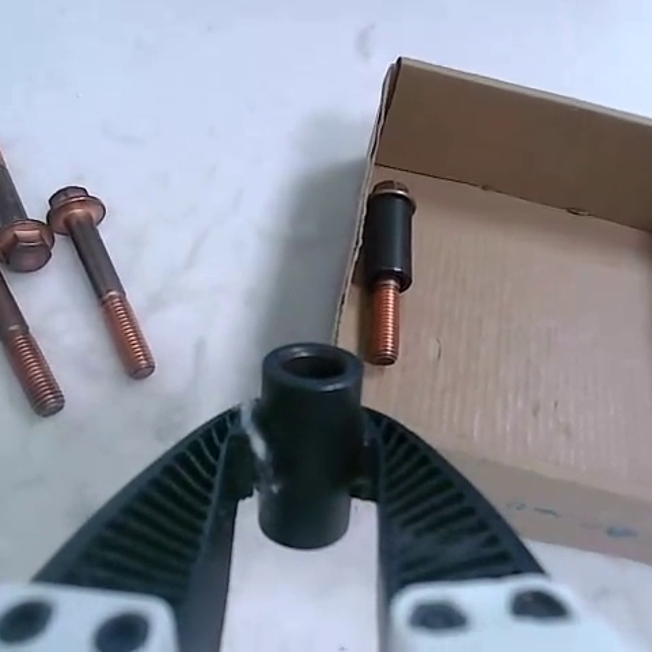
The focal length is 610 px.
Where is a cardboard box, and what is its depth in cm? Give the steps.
Location: (561, 129)
Edge pixels: (555, 97), (555, 541)
Span in the image = 541 − 97 = 444 px
Real span ≈ 15.9 cm
Distance = focal length × real span / span in the image = 610 × 15.9 / 444 = 21.8 cm
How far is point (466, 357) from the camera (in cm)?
23.3
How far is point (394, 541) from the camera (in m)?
0.09
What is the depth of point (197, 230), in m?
0.24
